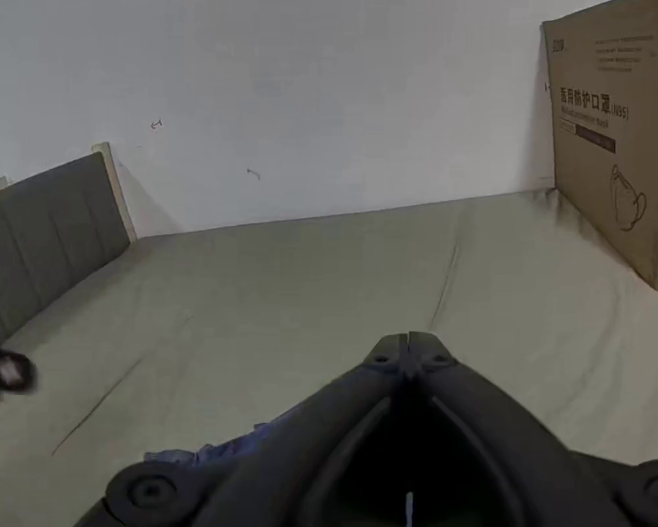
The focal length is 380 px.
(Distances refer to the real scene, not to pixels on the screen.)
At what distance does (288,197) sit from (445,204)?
0.487 m

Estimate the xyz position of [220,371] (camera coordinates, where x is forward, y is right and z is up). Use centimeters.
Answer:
(59.6, -17.9, -17.9)

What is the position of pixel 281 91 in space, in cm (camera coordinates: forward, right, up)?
(101.9, -15.4, 49.3)

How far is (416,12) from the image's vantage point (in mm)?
832

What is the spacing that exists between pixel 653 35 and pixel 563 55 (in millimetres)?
416

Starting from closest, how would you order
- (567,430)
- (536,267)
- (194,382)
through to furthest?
(567,430)
(194,382)
(536,267)

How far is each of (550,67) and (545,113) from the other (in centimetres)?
13.8

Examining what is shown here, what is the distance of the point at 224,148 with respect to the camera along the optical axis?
3.750 ft

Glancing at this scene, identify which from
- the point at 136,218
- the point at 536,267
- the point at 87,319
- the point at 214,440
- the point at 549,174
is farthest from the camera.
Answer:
the point at 136,218

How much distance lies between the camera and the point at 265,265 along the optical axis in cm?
92.7

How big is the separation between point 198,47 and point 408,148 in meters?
0.737

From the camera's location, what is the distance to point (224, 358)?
0.626 metres

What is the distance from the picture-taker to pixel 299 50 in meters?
0.951

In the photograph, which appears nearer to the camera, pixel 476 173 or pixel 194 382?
pixel 194 382

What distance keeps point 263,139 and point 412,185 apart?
1.561ft

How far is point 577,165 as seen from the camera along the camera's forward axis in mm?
759

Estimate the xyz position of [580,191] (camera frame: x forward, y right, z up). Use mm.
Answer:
(763, 612, 155)

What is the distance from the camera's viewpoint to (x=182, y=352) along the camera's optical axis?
2.157 feet

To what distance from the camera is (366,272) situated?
785 mm

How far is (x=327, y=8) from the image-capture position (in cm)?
87.6

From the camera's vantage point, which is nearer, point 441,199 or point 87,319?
point 87,319

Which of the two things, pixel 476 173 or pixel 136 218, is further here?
pixel 136 218

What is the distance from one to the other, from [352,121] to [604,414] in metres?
0.937
